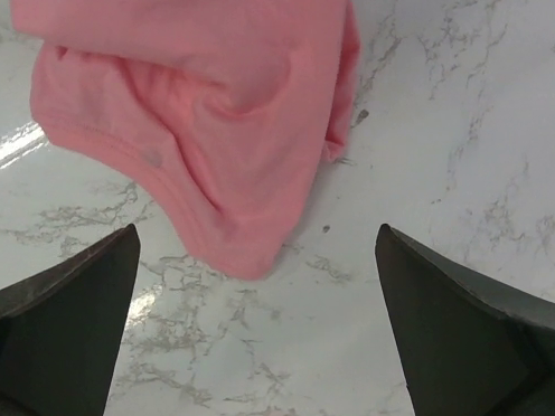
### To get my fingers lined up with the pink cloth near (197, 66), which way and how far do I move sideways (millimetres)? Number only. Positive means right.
-38

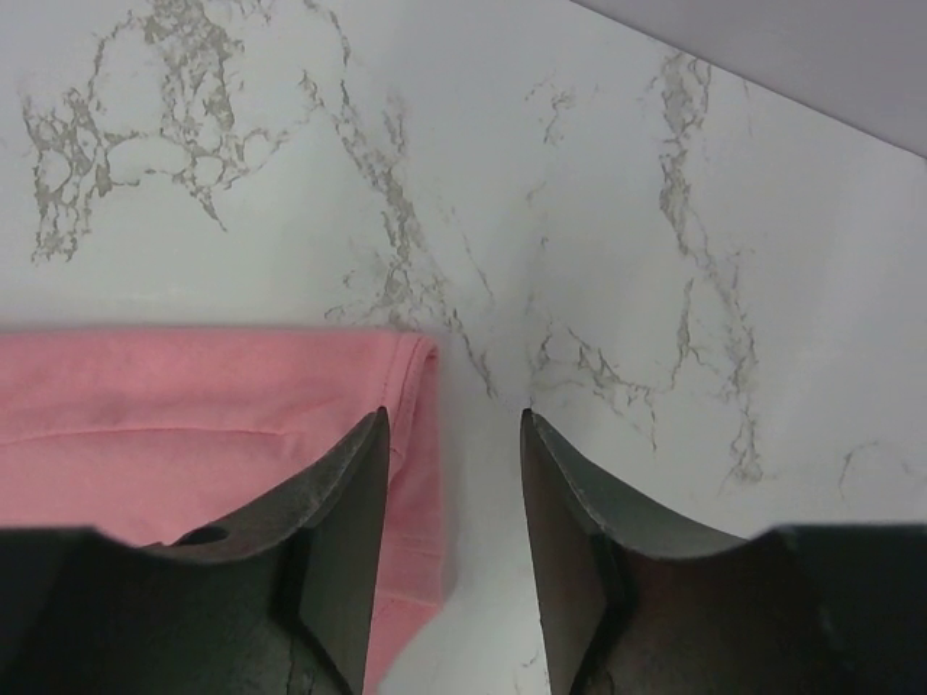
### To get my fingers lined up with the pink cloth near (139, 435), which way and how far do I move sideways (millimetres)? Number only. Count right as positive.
-94

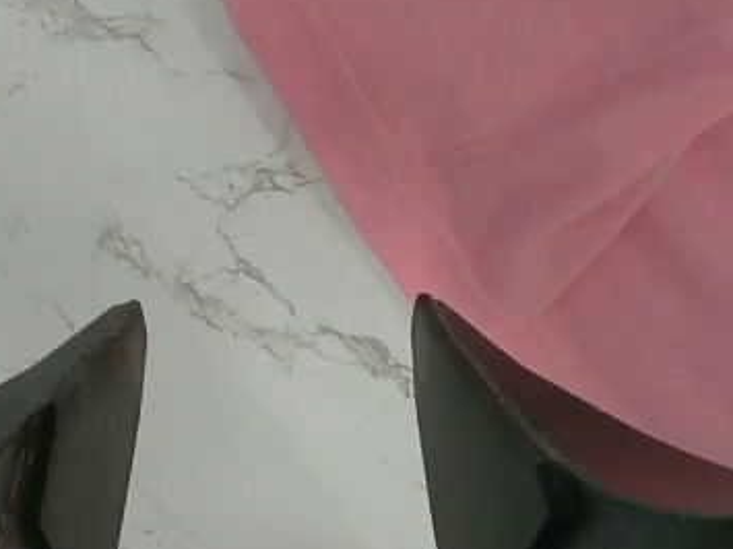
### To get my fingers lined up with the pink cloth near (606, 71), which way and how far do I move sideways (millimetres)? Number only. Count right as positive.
88

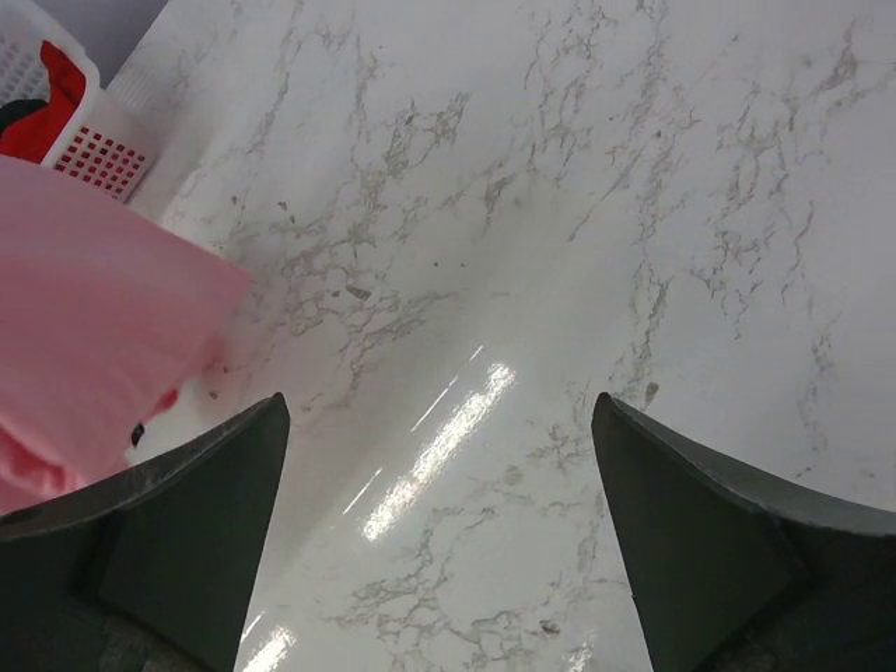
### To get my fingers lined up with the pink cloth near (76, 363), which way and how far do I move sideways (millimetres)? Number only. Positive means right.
-200

